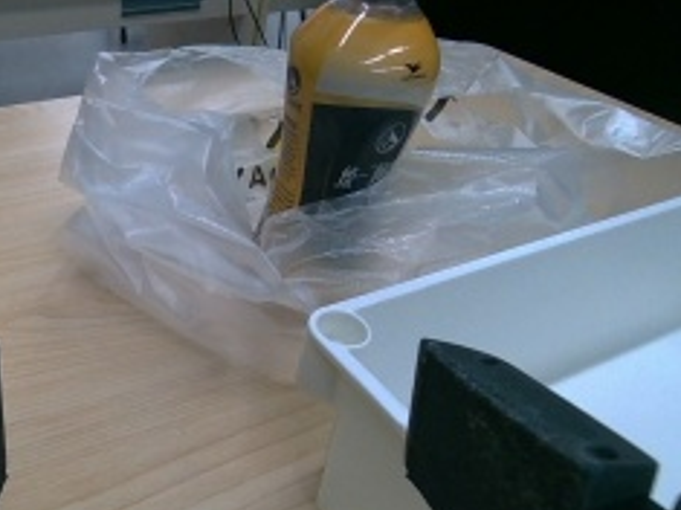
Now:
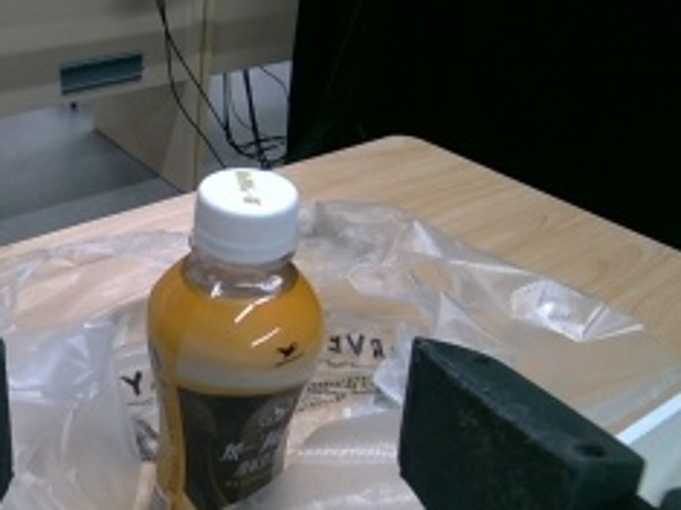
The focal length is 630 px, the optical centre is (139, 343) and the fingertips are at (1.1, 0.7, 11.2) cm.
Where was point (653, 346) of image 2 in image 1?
out of view
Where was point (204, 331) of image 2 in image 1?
[346, 44]
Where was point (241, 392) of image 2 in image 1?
[370, 104]
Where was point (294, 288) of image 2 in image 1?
[423, 19]
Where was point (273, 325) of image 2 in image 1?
[405, 43]
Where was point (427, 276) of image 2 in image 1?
[501, 114]
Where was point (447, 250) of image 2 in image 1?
[526, 85]
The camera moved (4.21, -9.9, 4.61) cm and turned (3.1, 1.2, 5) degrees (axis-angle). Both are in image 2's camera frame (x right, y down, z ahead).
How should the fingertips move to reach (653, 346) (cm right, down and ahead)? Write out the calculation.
Match in image 1: out of view, so can't triangulate
Depth by eye ≈ 27.1 cm
Right of the camera ≈ 22.4 cm
Down from the camera ≈ 0.1 cm
Offset = (right, down, depth) - fingertips = (22.4, 0.1, 27.1) - (1.1, 0.7, 11.2) = (21.3, -0.6, 15.9) cm
If I closed now, would that point be between the fingertips? no
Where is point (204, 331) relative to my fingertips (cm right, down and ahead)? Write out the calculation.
Match in image 1: (346, 44)
Lens distortion: small
Corrected for the turn = (346, 44) rotated by (-3.1, -1.2, -5) degrees = (302, 71)
Disparity in y = 71 - 331 = -260 px
Pixels from centre = 71 - 343 = -272 px
Depth = (focal length * move down - pixels from centre * move ahead) / disparity = (630 * (-9.9) - (-272) * 4.61) / (-260) = (-6237 - (-1253.92)) / (-260) = -4983.08 / (-260) = 19.2 cm
Right of the camera = (x - centre x) * depth / focal length = (204 - 139) * 19.2 / 630 = 2.0 cm
Down from the camera = (y - centre y) * depth / focal length = (331 - 343) * 19.2 / 630 = -0.4 cm
Offset = (right, down, depth) - fingertips = (2.0, -0.4, 19.2) - (1.1, 0.7, 11.2) = (0.9, -1.1, 8.0) cm
If I closed now, would that point be between the fingertips? no
